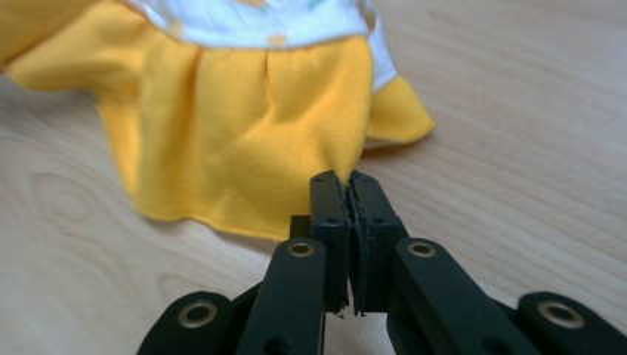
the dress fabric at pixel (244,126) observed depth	11.9 centimetres.
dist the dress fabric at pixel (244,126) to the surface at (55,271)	10.6 centimetres.
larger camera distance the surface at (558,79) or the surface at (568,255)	The surface at (558,79).
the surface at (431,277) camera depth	6.0 centimetres.
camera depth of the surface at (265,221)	12.3 centimetres.
